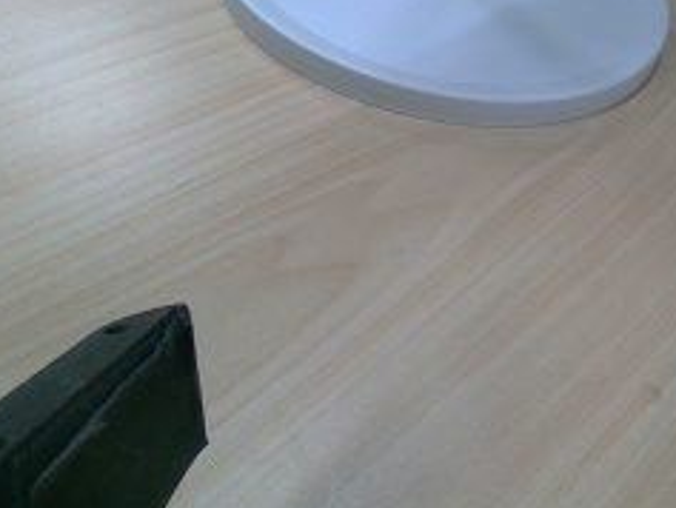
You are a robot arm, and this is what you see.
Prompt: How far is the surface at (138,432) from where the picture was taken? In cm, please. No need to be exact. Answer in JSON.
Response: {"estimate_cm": 8}

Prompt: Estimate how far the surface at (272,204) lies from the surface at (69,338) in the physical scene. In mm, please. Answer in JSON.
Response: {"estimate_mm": 69}

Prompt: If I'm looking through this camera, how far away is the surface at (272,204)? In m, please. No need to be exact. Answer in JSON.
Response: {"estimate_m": 0.20}

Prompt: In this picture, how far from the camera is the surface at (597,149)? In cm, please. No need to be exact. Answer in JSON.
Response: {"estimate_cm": 23}

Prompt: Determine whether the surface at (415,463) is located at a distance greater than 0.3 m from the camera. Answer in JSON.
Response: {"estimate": false}

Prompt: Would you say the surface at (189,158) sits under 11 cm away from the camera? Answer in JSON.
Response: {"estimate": false}

